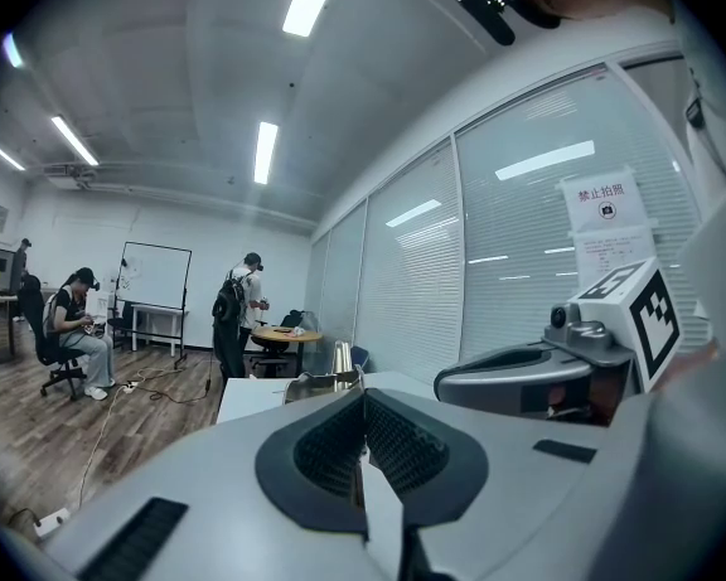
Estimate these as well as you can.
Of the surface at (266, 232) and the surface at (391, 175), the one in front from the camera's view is the surface at (391, 175).
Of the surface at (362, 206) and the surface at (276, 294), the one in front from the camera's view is the surface at (362, 206).
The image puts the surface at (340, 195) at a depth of 2.87 metres.
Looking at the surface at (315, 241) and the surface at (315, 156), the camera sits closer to the surface at (315, 156).
